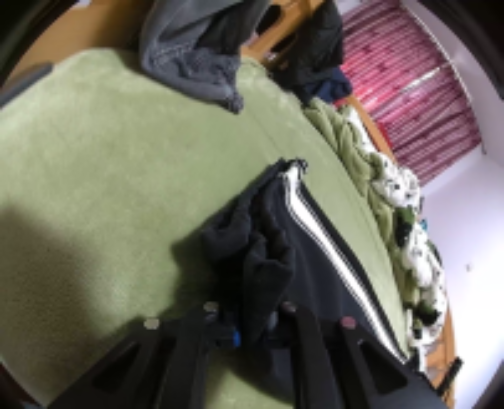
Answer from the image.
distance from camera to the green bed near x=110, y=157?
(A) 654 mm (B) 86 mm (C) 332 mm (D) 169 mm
B

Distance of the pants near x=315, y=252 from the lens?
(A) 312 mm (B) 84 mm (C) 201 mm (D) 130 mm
C

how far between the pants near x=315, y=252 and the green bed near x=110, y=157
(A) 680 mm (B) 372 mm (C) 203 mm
C

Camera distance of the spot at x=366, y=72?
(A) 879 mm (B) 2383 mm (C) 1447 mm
C

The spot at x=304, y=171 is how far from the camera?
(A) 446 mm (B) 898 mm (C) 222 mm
C

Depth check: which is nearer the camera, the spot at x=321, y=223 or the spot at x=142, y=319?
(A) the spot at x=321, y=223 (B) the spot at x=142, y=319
B

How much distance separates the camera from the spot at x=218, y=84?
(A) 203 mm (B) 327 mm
A

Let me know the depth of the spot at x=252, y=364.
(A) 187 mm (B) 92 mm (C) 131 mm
B

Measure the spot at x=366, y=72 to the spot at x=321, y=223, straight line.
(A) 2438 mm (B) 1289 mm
A

